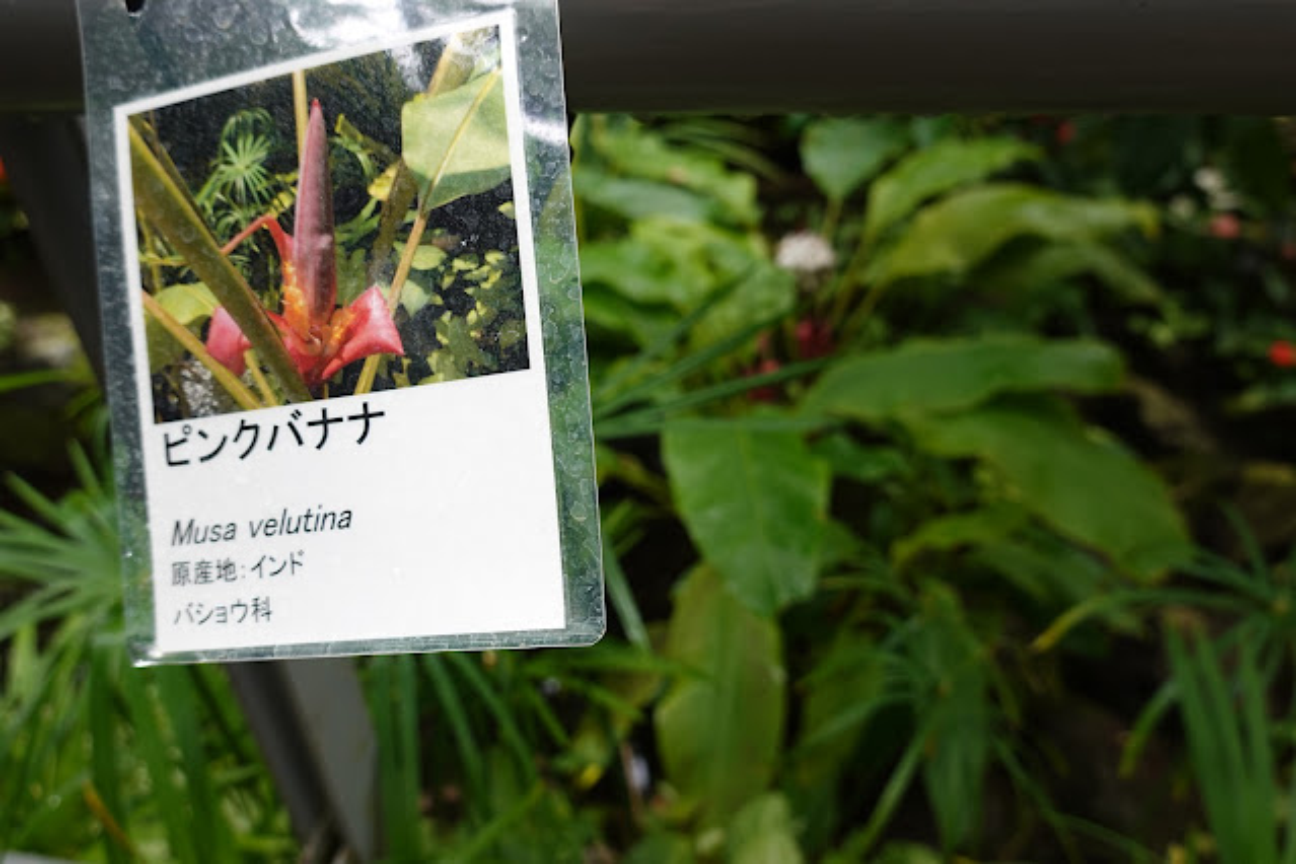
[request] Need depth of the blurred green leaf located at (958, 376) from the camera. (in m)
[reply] 1.151 meters.
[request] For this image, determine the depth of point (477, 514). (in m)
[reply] 0.359 meters.
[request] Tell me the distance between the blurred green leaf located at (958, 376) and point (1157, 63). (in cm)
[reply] 81.0 centimeters.
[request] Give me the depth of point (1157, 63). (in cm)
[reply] 35.4 centimeters.
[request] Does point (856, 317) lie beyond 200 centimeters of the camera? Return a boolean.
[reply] False
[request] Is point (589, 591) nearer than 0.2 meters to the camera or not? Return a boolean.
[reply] False
